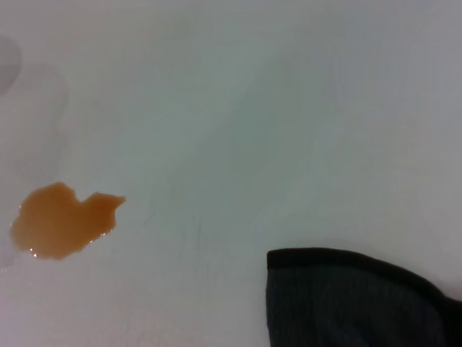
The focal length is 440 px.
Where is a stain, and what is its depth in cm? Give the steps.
Pixel: (55, 224)
Endpoints: (57, 259), (73, 190)
Span in pixels = sqrt((73 - 57)^2 + (259 - 190)^2) = 71 px
Actual span ≈ 4.5 cm
Distance from the camera = focal length * actual span / span in pixels = 440 * 4.5 / 71 = 27.9 cm
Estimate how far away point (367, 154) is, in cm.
26.9
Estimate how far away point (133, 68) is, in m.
0.328
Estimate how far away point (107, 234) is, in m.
0.267
